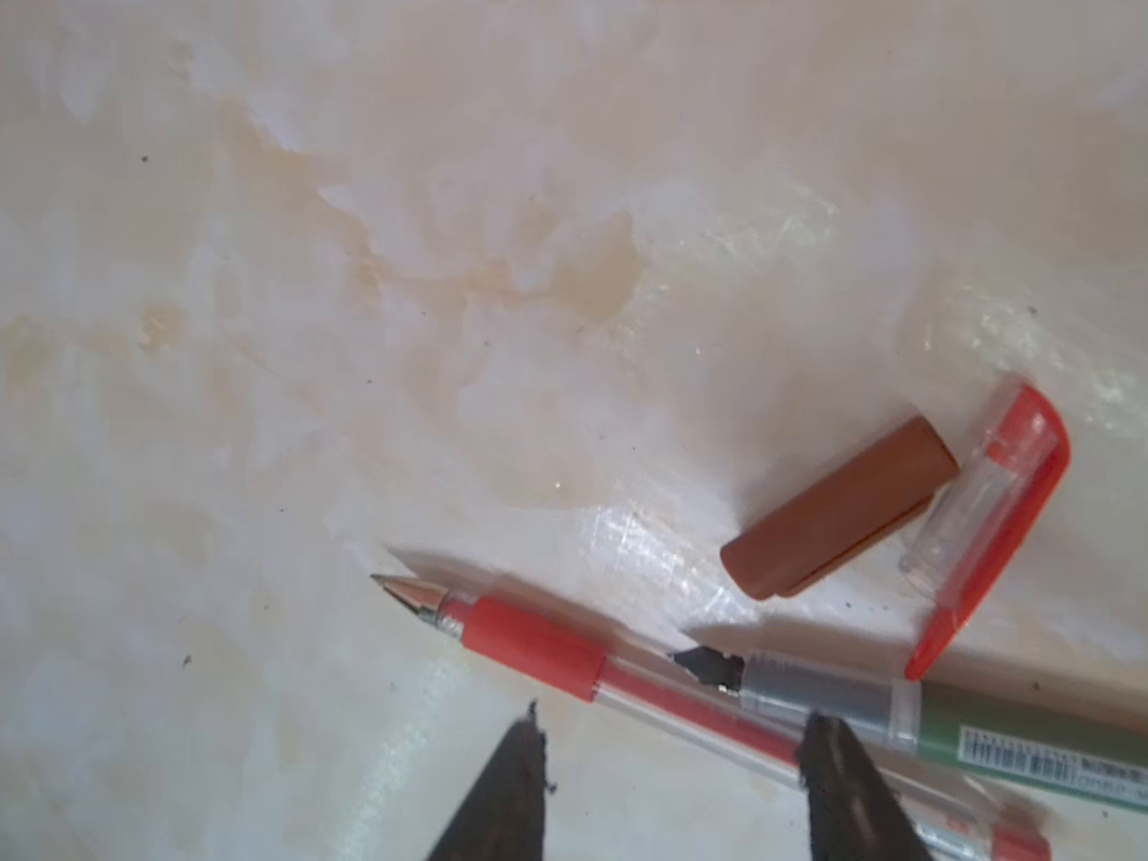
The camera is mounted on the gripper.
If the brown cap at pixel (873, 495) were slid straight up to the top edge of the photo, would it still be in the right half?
Yes.

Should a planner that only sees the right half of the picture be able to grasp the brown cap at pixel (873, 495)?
Yes.

